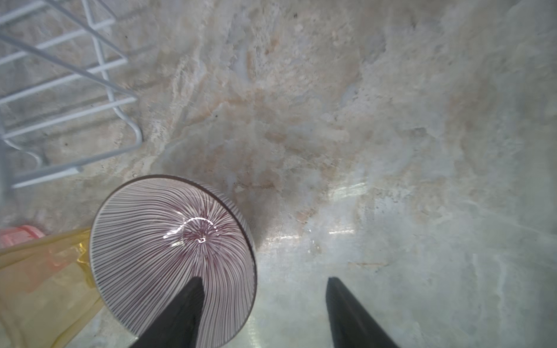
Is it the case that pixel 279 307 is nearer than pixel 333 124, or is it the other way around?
pixel 333 124

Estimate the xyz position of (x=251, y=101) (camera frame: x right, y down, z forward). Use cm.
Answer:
(-2.2, -5.3, 15.5)

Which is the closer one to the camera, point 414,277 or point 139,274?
point 139,274

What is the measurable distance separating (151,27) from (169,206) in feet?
0.443

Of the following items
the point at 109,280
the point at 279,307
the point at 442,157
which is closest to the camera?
the point at 109,280

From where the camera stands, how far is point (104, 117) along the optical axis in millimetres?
167

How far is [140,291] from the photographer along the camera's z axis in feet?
0.463

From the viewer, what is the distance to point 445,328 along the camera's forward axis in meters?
0.170

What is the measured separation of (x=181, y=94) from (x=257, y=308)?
19.1 cm

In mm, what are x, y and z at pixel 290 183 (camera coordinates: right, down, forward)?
(9, 8, 163)

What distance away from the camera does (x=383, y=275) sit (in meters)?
0.168

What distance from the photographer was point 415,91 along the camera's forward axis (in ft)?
0.476

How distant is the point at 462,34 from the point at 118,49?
0.252 metres

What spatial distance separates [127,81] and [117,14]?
0.048 meters

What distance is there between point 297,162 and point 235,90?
0.072 meters

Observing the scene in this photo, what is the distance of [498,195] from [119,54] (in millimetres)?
307

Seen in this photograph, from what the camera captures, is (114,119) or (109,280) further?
(114,119)

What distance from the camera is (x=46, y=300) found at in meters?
0.111

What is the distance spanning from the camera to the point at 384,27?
14.0 cm

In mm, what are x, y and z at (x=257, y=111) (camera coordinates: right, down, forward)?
(-18, -46, 156)

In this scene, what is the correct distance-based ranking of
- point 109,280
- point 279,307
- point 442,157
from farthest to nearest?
point 279,307 → point 442,157 → point 109,280

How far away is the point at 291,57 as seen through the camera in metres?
0.148

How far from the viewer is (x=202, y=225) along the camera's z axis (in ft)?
0.540
